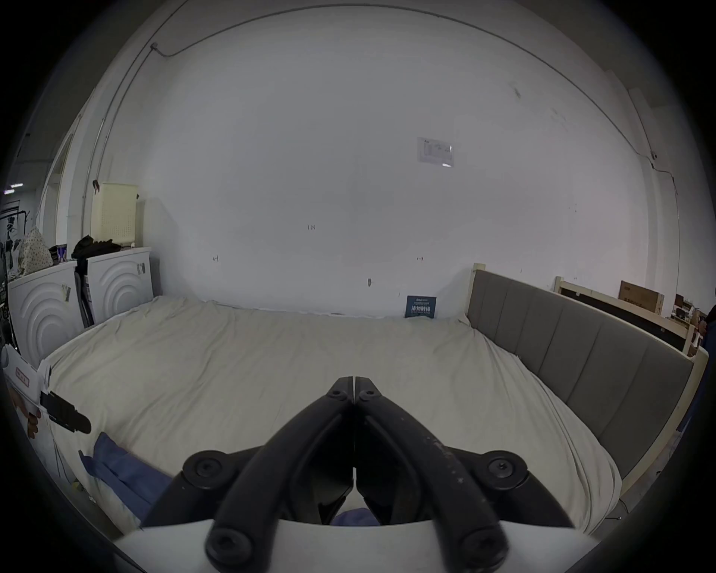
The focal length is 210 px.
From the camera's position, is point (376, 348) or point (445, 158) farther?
point (445, 158)

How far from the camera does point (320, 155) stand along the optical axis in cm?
101.9

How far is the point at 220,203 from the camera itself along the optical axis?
1071mm

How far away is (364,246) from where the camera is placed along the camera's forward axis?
113.3 centimetres

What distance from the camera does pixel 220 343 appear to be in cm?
66.9

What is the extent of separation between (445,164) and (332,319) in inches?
42.41

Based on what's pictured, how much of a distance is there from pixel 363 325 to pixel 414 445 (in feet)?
3.16

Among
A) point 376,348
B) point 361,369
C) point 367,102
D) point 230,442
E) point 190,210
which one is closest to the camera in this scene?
point 230,442

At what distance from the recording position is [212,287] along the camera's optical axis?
1.19 m

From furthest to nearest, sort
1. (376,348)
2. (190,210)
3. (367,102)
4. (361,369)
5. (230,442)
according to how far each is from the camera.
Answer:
(190,210)
(367,102)
(376,348)
(361,369)
(230,442)

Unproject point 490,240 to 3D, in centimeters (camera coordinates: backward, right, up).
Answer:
(-111.1, 80.3, 28.4)

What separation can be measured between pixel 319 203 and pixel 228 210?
0.58 m

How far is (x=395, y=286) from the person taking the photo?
1177 millimetres

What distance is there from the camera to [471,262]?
1.14m

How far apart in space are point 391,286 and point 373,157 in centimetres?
73.2

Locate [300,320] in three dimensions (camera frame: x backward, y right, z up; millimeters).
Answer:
(-992, -282, -162)

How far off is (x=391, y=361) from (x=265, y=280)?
0.87m

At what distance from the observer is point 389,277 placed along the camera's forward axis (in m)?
1.17

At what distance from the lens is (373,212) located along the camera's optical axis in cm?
109.3

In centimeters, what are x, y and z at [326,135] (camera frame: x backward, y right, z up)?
(-99.1, -17.7, 85.2)

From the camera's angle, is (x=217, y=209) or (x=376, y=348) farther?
(x=217, y=209)

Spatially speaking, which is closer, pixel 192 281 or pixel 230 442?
pixel 230 442

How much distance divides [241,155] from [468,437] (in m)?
1.63
